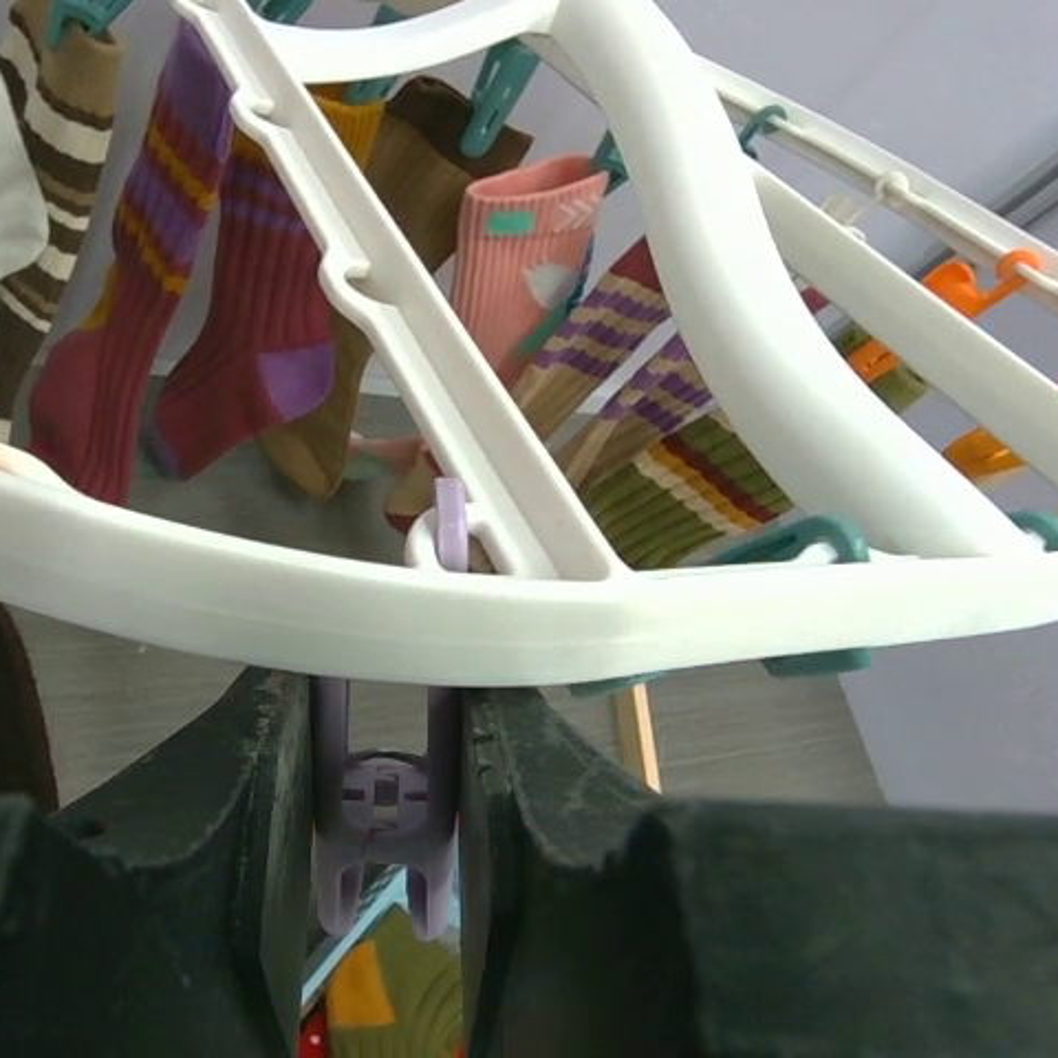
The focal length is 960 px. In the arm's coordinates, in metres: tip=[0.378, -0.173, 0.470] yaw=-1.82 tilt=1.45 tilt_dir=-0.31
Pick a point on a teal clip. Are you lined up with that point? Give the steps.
Teal clip: at (508, 87)
Going straight down, the gripper lands at: (378, 649)
Offset right in the picture ≈ 0.092 m
Offset up in the picture ≈ 0.315 m
Picture right, in the arm's axes = (cos(yaw), sin(yaw)) = (cos(-1.82), sin(-1.82)) = (-0.247, -0.969)
Picture up, in the arm's axes = (-sin(yaw), cos(yaw)) = (0.969, -0.247)
Move = offset right × picture right + offset up × picture up = 0.092 × (-0.247, -0.969) + 0.315 × (0.969, -0.247) = (0.283, -0.167) m
Target = tip + move = (0.378, -0.173) + (0.283, -0.167) = (0.661, -0.340) m
Length of the move = √(0.283² + (-0.167)²) = 0.329 m
Lined up (within 0.02 m)? 0.329 ≥ 0.02, so no
